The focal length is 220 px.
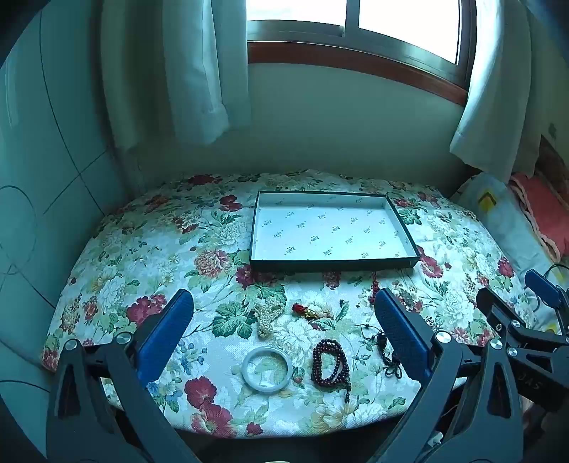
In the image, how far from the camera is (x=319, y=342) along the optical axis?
28.7cm

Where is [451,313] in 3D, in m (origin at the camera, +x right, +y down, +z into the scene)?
(0.326, 0.163, 0.312)

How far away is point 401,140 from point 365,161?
16.2 cm

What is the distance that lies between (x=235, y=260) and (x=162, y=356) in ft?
1.10

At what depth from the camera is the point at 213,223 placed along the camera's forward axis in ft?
1.59

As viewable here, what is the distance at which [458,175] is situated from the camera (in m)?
0.74

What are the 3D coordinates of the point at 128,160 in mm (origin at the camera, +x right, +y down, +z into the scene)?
(-595, -267, 654)

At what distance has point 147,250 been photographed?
41.4cm

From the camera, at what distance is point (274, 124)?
2.059 feet

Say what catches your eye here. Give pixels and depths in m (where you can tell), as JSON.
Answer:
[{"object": "white bangle", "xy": [246, 370]}, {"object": "shallow dark-rimmed box", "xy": [330, 265], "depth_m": 0.379}, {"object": "dark red bead bracelet", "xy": [316, 360]}, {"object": "flowered cloth", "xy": [142, 249], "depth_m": 0.415}]

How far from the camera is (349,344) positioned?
0.958 ft

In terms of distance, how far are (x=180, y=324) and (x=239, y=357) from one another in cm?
22.5

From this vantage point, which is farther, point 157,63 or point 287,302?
point 157,63

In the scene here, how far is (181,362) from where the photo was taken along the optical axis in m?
0.26

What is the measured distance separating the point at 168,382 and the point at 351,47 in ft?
3.14

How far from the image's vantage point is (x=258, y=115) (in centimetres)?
60.5

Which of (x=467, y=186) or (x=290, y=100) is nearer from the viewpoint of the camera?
(x=290, y=100)

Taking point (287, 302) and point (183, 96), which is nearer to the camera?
point (287, 302)
